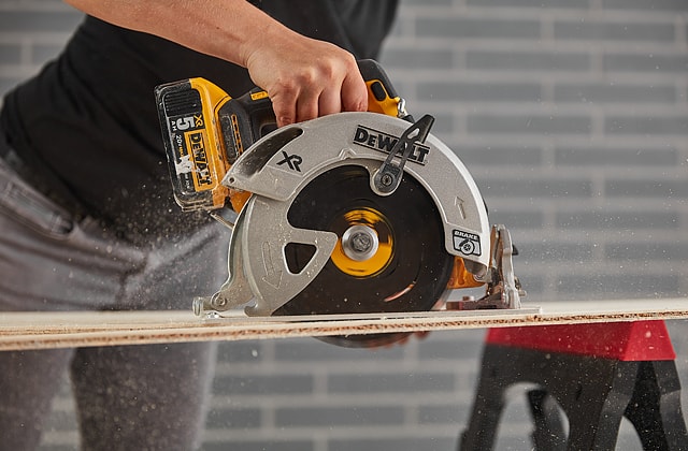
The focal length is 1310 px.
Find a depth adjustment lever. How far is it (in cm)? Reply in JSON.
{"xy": [405, 148], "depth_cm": 125.9}
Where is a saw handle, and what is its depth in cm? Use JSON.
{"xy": [262, 115], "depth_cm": 130.2}
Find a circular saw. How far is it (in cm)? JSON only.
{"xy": [333, 208], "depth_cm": 127.2}
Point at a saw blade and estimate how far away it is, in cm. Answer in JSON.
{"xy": [369, 250], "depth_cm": 126.1}
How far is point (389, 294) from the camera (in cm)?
126.9
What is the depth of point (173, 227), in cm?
159.6
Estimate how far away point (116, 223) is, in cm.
163.2
